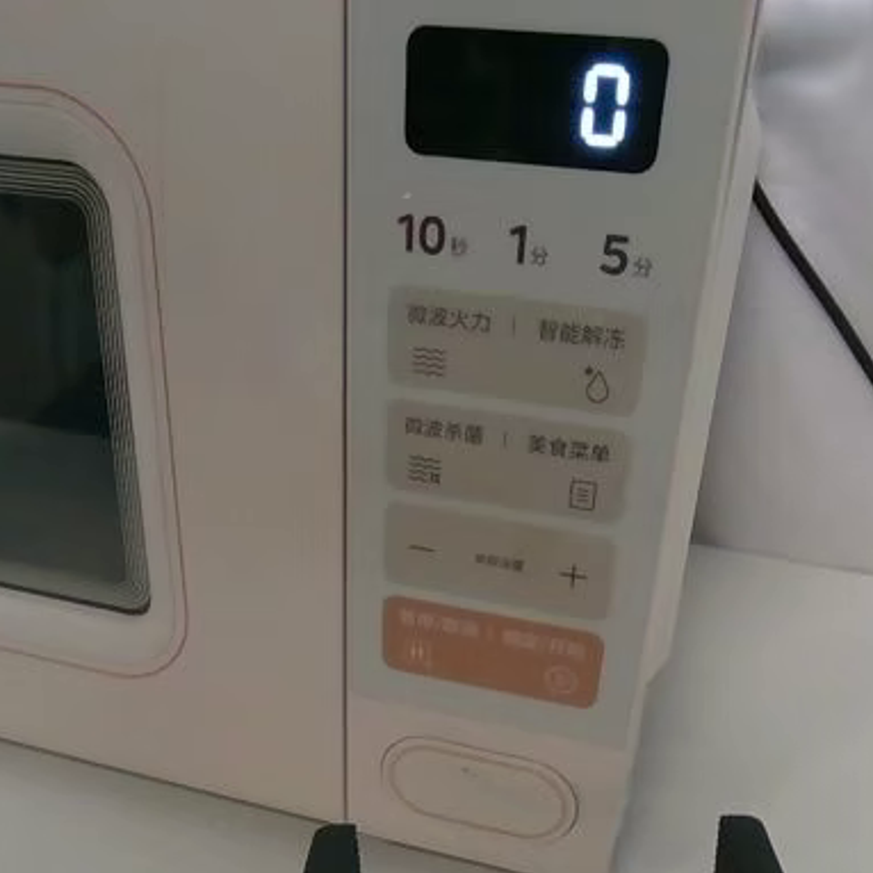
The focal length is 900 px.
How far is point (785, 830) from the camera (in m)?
0.307
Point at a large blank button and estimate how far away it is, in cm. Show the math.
Location: (479, 792)
Edge pixels: (384, 765), (574, 812)
Size in pixels = sqrt((574 - 384)**2 + (812 - 765)**2) = 196 px
Physical size ~ 5.5 cm
Depth = focal length * physical size / size in pixels = 900 * 5.5 / 196 = 25.3 cm
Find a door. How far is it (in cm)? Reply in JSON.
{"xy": [226, 340], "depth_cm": 21.5}
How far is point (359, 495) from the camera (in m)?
0.222
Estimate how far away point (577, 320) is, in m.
0.190
